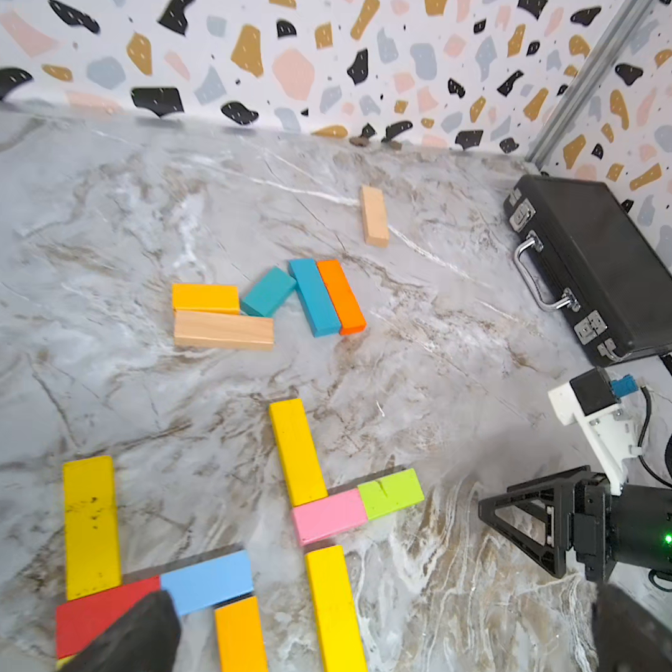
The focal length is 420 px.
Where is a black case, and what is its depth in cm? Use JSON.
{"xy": [633, 316], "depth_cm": 55.7}
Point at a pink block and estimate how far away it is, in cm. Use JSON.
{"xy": [330, 516], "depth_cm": 35.2}
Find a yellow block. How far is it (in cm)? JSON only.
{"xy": [338, 630], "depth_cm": 31.6}
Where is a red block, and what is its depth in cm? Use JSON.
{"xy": [85, 616], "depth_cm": 27.0}
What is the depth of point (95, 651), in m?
0.076
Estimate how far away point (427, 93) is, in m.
0.653
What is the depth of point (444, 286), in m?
0.555
